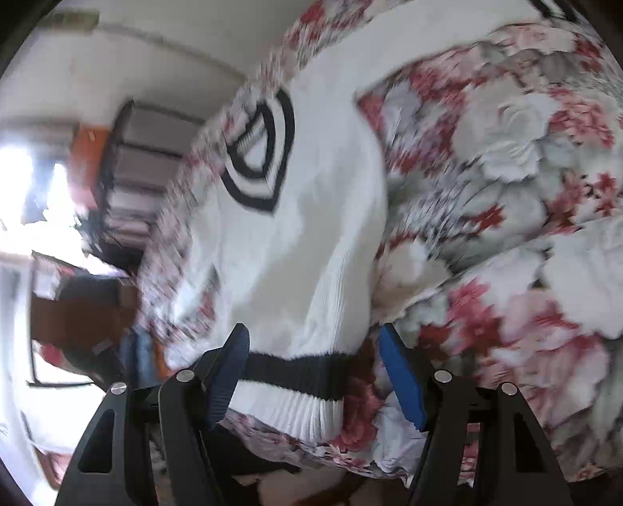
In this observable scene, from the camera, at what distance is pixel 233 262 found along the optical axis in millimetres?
401

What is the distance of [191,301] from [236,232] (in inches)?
9.26

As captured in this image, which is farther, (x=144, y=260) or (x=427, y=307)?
(x=144, y=260)

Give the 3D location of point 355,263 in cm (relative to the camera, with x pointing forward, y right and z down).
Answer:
(16.4, 3.0, 0.7)

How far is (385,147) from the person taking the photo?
199mm

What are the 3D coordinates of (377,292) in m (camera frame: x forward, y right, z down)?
(0.161, 0.045, 0.027)

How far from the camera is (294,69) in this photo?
1.095ft

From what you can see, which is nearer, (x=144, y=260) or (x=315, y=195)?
(x=315, y=195)

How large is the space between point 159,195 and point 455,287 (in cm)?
145.1

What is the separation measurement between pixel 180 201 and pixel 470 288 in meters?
0.699

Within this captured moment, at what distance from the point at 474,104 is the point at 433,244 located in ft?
0.406

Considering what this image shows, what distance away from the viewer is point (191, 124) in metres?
0.882

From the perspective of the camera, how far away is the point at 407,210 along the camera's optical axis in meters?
0.167

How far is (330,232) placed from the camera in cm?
22.4

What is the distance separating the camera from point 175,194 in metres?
0.629

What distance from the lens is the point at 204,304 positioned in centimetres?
46.8

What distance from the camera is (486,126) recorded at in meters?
0.127

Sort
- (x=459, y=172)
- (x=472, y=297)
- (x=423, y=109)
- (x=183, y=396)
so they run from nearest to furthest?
(x=183, y=396)
(x=472, y=297)
(x=459, y=172)
(x=423, y=109)

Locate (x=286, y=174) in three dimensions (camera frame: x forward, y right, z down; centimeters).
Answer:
(32.5, -3.5, -10.9)

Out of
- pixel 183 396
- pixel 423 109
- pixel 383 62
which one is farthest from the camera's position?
pixel 383 62

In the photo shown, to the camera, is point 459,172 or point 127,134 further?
point 127,134

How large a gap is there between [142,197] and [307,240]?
1.322 metres

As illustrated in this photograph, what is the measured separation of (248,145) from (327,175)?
10.32 inches
